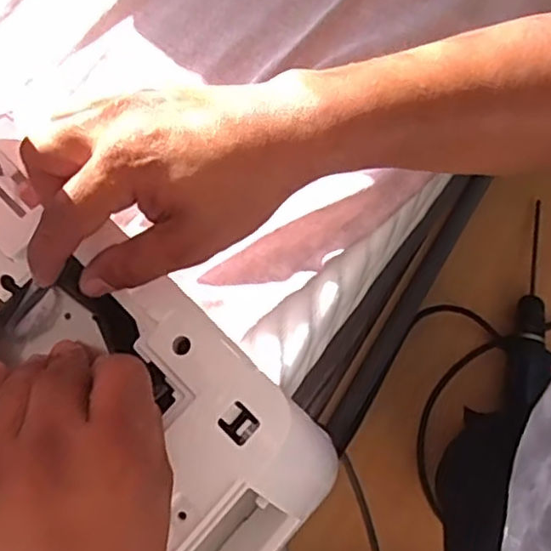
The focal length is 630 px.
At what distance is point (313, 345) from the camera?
51.1 cm

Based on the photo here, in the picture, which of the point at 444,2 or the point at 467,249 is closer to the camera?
the point at 444,2

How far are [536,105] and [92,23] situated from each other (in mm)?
408

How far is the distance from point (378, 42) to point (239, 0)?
139mm

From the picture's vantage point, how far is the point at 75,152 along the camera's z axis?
296 millimetres

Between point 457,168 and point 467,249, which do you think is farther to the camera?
point 467,249

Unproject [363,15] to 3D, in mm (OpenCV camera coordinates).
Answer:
(82, -241, 549)

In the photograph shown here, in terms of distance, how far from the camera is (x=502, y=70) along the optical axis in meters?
0.320

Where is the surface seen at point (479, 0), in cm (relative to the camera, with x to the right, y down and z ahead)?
(19.0, -25.6, 54.9)

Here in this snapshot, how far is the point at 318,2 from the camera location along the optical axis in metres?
0.557

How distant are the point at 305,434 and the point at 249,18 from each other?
0.381m

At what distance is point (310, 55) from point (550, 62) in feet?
0.862

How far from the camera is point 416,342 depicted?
1.014 m

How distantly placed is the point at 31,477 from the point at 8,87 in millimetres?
433

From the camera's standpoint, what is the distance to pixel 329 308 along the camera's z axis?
0.512 metres

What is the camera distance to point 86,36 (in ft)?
1.815

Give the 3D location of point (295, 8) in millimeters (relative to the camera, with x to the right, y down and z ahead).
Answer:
(19, -251, 557)

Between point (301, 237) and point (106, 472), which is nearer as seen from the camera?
point (106, 472)

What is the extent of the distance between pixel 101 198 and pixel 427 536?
0.887m

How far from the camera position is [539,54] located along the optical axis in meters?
0.322

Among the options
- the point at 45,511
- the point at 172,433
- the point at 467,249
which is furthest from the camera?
the point at 467,249

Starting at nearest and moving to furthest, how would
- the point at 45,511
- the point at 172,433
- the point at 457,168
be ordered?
the point at 45,511
the point at 172,433
the point at 457,168

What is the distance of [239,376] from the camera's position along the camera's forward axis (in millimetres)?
337
